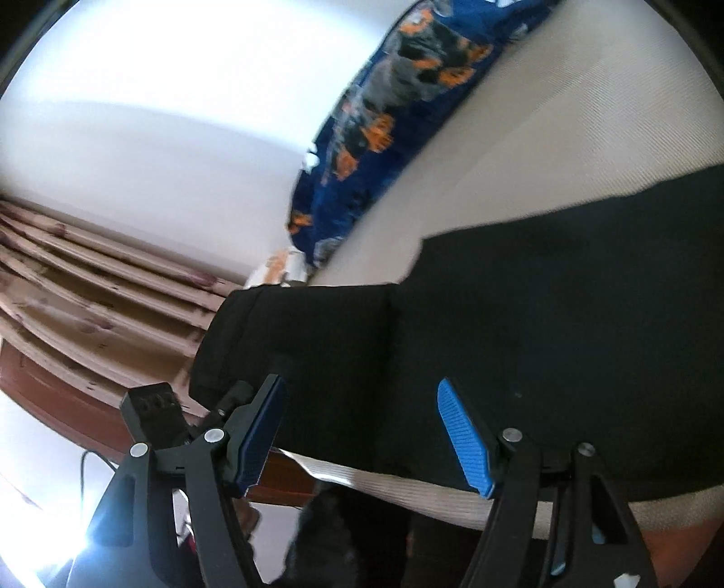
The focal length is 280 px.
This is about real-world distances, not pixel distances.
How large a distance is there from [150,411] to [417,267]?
1.072ft

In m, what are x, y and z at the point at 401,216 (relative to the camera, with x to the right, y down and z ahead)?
(0.063, -0.141, 0.413)

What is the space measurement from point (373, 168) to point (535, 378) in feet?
1.46

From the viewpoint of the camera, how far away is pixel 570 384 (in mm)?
126

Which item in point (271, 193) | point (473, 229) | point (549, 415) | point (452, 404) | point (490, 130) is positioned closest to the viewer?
point (452, 404)

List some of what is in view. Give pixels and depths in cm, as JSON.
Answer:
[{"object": "blue patterned blanket", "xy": [385, 127], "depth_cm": 39.4}]

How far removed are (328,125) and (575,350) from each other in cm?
62.8

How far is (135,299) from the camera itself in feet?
2.88

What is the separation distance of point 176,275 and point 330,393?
1.12 metres

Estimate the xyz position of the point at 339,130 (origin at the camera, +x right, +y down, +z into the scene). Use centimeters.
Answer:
(-4.3, -35.9, 48.2)

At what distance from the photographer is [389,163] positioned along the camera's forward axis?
0.45 metres

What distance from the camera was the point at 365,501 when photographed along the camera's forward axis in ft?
0.92

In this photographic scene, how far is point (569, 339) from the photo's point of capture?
13.5 cm

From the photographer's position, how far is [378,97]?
1.197ft

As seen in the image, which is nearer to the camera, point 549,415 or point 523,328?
point 549,415

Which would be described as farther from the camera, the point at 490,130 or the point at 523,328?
the point at 490,130

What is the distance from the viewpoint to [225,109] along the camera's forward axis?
496 mm

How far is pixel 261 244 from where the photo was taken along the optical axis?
96.8 centimetres
